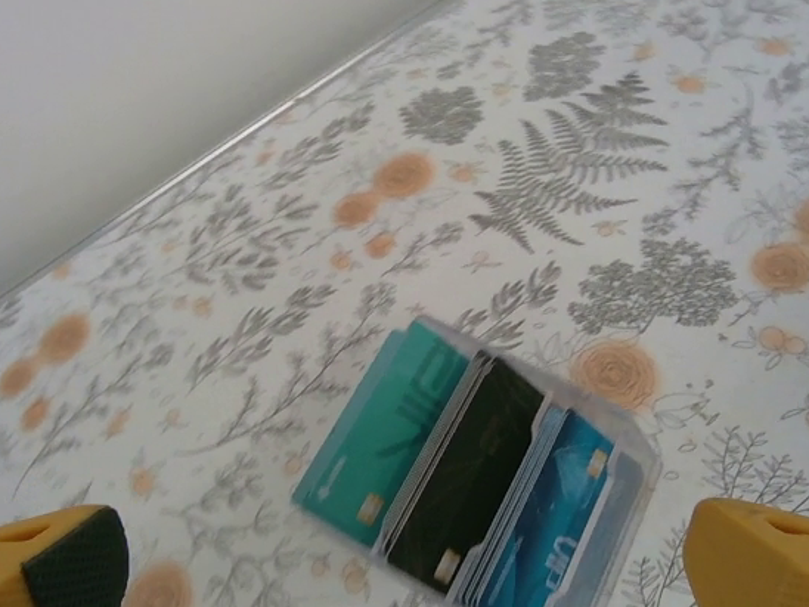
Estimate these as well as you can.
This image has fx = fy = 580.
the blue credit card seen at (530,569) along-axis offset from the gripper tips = 9.3 centimeters
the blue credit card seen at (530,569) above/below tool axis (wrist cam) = 11.5 centimeters down
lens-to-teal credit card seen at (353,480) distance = 23.9 centimeters
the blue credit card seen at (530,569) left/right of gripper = Right
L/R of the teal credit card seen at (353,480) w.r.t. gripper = Left
